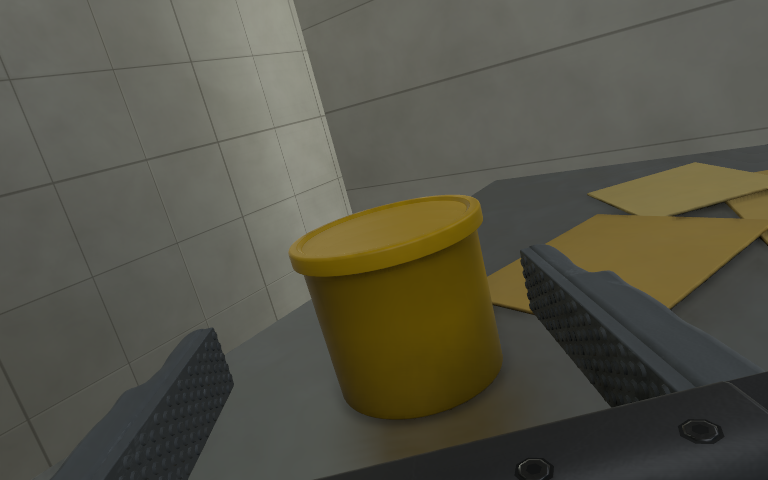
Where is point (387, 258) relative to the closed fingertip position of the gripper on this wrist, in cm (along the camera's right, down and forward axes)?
(0.5, -2.0, 4.2)

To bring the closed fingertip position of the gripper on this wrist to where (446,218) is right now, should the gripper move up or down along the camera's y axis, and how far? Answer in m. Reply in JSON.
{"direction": "up", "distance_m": 0.039}

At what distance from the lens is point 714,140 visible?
1.260 metres

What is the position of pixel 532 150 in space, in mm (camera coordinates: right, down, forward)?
(441, -266, 1526)

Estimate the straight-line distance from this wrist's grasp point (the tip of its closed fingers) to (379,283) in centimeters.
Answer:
5.0

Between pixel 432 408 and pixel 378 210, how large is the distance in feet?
0.410

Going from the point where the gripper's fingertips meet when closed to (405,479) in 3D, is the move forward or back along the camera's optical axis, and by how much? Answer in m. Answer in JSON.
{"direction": "back", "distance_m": 0.116}

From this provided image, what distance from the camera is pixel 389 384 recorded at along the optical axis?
24.9 cm

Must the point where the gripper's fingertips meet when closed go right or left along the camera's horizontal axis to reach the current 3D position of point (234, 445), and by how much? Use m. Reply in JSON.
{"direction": "left", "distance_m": 0.075}

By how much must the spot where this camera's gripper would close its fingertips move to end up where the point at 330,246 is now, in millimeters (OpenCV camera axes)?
(-23, -25, 78)

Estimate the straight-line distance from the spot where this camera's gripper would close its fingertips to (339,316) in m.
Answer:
0.067

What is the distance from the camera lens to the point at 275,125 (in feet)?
7.180

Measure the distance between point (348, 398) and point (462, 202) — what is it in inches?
4.80

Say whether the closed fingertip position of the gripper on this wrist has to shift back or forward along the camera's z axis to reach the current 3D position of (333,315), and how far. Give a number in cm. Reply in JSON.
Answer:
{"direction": "forward", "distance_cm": 6.7}

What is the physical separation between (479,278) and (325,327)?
8.2 cm

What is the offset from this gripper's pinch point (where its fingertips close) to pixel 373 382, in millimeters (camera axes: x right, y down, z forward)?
(-1, 42, 68)

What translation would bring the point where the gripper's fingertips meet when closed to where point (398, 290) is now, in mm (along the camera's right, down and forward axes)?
(10, -5, 50)

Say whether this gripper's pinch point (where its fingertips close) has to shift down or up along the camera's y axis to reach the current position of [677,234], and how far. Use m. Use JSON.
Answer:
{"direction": "up", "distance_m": 0.032}

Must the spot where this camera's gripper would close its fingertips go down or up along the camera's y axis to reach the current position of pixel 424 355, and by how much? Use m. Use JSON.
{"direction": "down", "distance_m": 0.027}

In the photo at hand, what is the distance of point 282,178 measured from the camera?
2.204 meters
